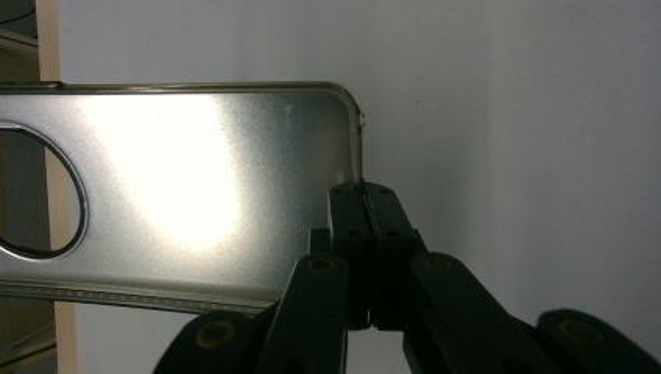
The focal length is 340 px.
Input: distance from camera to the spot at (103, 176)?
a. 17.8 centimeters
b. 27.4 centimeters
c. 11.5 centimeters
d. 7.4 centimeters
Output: c
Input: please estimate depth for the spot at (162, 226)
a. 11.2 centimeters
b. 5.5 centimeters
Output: a
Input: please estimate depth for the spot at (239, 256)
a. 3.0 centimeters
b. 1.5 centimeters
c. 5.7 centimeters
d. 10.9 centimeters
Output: d
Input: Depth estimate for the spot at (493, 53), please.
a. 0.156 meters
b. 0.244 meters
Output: a
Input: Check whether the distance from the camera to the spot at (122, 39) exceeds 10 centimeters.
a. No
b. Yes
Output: b
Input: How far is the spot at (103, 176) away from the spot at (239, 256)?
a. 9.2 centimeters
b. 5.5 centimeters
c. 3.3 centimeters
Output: b
